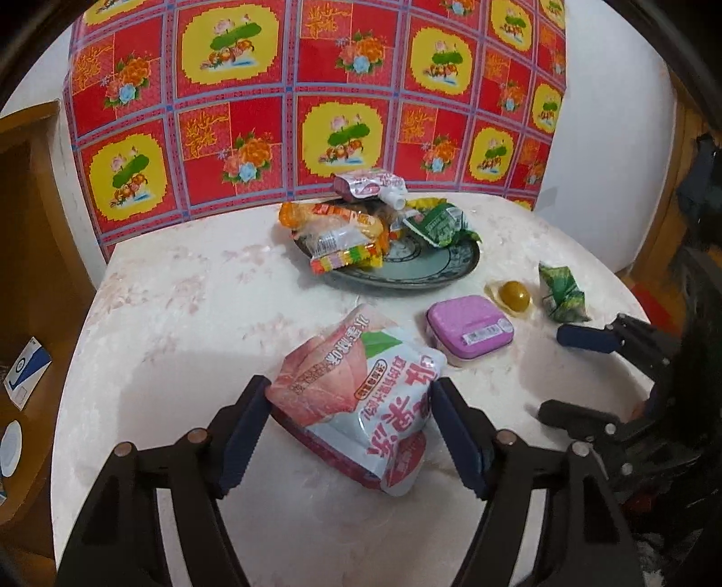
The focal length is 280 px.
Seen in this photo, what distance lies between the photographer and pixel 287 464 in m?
0.112

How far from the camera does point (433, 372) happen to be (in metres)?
0.118

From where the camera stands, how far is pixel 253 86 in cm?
23.4

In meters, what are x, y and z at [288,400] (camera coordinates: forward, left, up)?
(0.103, 0.024, -0.036)

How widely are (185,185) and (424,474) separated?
38.1 cm

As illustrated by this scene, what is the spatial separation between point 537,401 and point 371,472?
0.403 feet

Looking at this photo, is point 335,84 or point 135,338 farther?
point 335,84

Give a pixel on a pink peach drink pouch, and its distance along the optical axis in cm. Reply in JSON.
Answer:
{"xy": [361, 398], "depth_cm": 10.3}

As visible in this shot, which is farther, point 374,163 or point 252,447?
point 374,163

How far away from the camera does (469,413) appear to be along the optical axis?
0.280ft

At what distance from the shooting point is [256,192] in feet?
1.089

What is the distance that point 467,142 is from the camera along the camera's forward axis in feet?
1.242

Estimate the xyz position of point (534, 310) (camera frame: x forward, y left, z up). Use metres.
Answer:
(0.205, -0.164, -0.002)

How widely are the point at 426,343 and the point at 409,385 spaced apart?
6.7cm

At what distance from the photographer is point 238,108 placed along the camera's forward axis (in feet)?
0.810

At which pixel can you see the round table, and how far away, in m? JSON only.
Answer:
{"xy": [190, 307], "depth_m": 0.185}

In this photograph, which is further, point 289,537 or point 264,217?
point 264,217

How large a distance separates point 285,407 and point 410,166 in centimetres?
40.2

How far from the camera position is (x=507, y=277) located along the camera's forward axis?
0.239m
